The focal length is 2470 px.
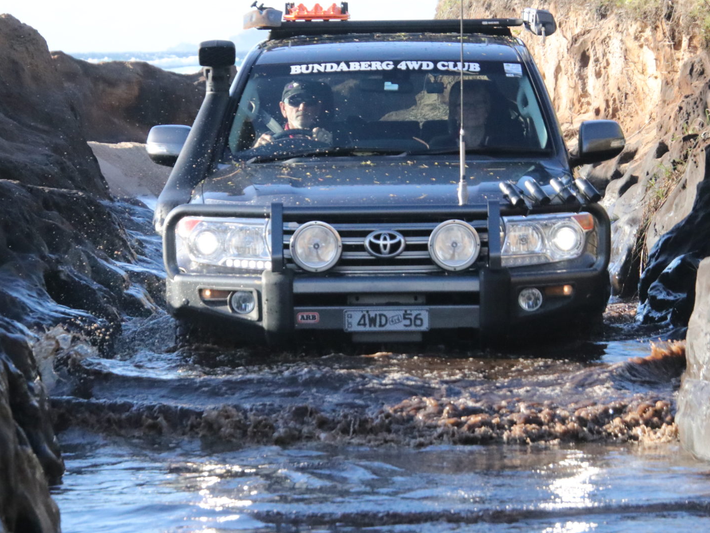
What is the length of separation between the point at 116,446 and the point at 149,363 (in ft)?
6.78

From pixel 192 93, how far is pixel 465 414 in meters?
60.0

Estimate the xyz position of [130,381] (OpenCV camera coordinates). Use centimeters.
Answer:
(-100, 51, 1097)

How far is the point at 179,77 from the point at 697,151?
5253cm

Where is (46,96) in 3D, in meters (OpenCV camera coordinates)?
(-4.47, -2.46, 35.77)

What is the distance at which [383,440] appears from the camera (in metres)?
9.42

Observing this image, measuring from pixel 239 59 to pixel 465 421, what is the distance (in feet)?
224

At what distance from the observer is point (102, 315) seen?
15754 millimetres

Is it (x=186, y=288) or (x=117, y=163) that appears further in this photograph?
(x=117, y=163)

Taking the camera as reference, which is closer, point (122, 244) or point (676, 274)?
point (676, 274)

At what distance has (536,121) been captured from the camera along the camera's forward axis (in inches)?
517

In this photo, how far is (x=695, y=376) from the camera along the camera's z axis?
9.97 m

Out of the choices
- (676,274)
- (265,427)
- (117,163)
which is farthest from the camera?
(117,163)

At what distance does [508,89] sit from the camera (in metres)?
13.3

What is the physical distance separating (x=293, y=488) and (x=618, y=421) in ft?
5.96

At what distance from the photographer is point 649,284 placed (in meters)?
16.9

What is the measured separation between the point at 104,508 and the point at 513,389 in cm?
275

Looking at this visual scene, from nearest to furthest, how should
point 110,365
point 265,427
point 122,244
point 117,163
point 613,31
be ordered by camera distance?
1. point 265,427
2. point 110,365
3. point 122,244
4. point 613,31
5. point 117,163

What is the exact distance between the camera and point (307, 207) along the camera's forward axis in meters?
10.7

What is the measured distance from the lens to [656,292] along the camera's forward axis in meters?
16.3

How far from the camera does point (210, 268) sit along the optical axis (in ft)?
36.3

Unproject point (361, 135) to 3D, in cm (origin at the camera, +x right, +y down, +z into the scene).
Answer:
(3, -68, 1285)

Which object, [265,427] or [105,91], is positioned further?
[105,91]
